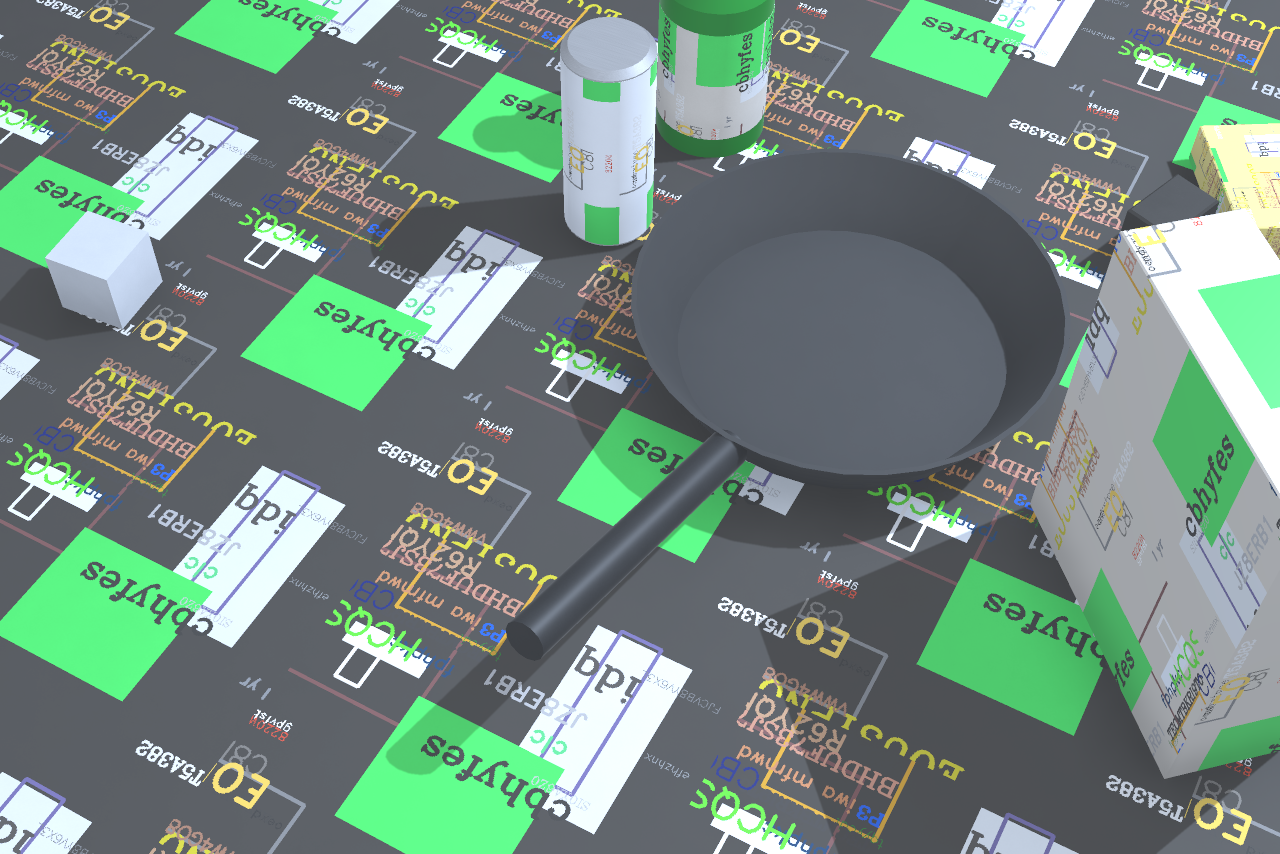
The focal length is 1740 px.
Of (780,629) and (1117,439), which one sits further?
(780,629)

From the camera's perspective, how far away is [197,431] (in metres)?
0.944

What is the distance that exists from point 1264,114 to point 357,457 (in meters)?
0.621

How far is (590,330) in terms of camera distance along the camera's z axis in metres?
0.993

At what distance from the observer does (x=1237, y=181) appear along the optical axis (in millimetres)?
1037

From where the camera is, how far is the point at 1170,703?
2.627 ft

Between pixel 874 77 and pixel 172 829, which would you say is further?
pixel 874 77

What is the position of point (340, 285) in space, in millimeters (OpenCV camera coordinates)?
(-174, -82, 1012)

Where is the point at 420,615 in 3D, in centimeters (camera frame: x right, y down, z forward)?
(-11.0, 9.5, 87.4)

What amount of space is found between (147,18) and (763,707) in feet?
2.116

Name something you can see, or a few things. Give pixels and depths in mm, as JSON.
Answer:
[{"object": "pan", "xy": [826, 340], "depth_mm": 986}]

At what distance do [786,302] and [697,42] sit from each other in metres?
0.161

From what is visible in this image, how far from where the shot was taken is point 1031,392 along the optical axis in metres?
0.928

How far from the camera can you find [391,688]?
33.37 inches

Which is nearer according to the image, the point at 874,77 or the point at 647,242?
the point at 647,242

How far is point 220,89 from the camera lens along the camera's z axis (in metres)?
1.115

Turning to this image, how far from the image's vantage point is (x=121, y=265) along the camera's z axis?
3.167 feet

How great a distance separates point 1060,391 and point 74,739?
0.551m
